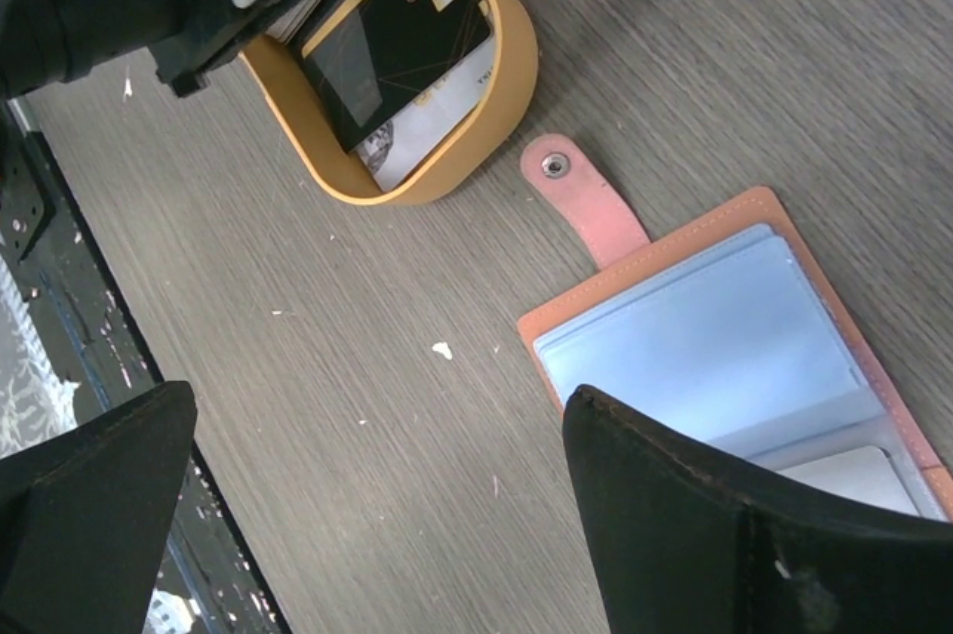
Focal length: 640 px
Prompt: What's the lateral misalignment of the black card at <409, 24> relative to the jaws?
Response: right: 13mm

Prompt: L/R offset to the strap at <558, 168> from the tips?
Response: right: 66mm

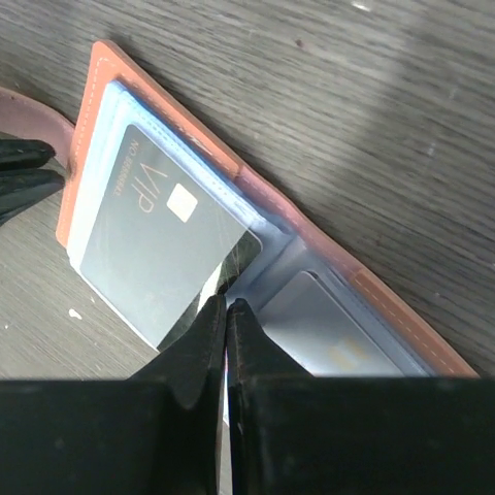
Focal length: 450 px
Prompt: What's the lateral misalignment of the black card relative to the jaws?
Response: left: 18mm

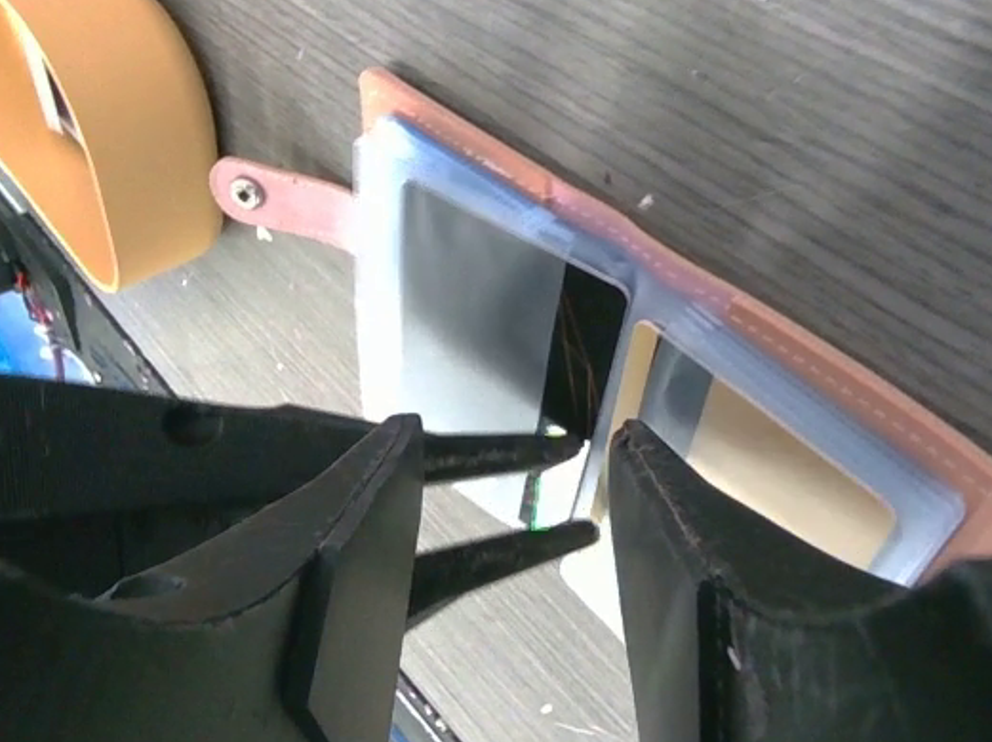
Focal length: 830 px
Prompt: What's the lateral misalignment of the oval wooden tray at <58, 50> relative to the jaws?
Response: left: 126mm

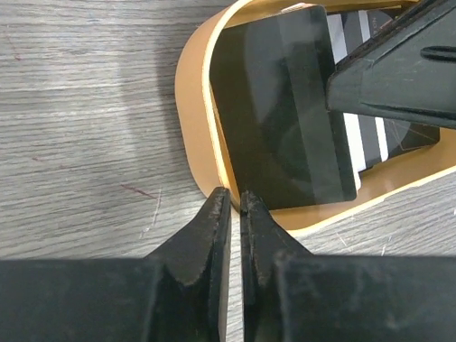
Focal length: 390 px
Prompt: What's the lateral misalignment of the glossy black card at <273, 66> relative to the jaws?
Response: right: 15mm

